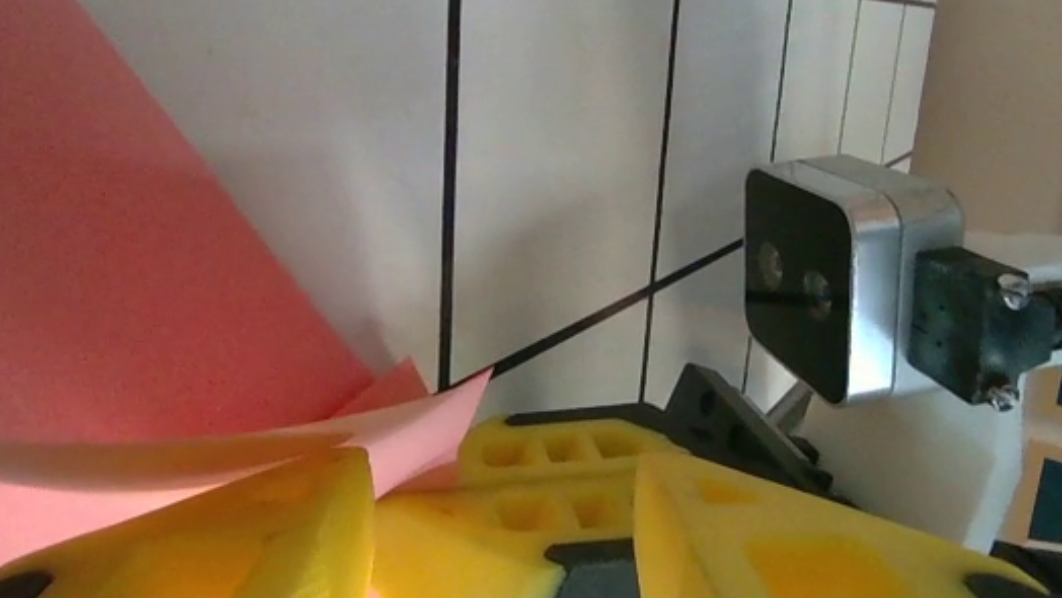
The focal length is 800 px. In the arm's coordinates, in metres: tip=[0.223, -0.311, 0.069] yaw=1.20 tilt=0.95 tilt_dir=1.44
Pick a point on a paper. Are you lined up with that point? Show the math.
Paper: at (67, 215)
Going straight down, the gripper lands at: (200, 352)
Offset right in the image ≈ -0.017 m
Offset up in the image ≈ 0.027 m
Image right, in the arm's axes = (cos(yaw), sin(yaw)) = (cos(1.20), sin(1.20)) = (0.362, 0.932)
Image up, in the arm's axes = (-sin(yaw), cos(yaw)) = (-0.932, 0.362)
Move = offset right * image right + offset up * image up = -0.017 * (0.362, 0.932) + 0.027 * (-0.932, 0.362) = (-0.031, -0.006) m
Target = tip + move = (0.223, -0.311) + (-0.031, -0.006) = (0.192, -0.317) m
Length of the move = sqrt((-0.031)^2 + (-0.006)^2) = 0.032 m
Lined up (within 0.02 m)? 0.032 >= 0.02, so no
